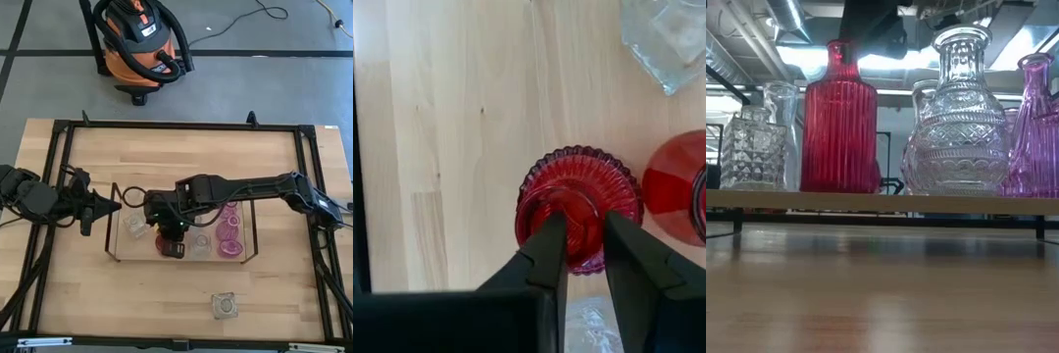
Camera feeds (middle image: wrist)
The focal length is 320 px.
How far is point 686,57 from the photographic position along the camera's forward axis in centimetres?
20.2

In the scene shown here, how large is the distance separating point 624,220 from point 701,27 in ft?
0.571

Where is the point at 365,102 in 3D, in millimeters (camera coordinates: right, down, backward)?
(-169, -77, -340)

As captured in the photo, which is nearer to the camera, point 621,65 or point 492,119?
point 621,65

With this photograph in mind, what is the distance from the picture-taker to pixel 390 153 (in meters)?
0.332

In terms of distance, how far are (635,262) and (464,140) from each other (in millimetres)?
253

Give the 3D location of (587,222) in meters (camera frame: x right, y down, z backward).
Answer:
(0.019, 0.015, -0.104)

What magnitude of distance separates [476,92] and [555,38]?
3.39 inches

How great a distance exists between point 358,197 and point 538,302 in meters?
0.354

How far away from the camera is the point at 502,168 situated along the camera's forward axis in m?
0.291

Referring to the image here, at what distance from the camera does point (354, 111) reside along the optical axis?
1.137ft

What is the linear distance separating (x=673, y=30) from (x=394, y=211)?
0.975 feet

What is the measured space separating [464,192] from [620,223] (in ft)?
0.759

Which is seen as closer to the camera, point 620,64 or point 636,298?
point 636,298

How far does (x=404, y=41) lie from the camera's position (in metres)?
0.322

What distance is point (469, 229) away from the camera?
12.01 inches

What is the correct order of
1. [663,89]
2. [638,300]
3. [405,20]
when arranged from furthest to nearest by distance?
[405,20] > [663,89] > [638,300]

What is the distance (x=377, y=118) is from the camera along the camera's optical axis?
33.6cm

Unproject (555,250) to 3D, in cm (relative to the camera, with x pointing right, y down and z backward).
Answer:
(0.6, 1.8, -7.6)

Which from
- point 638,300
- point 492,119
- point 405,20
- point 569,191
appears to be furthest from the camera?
point 405,20

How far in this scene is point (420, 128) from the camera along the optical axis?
319 mm

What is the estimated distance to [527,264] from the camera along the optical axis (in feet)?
0.225

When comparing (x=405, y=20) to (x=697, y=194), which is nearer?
(x=697, y=194)
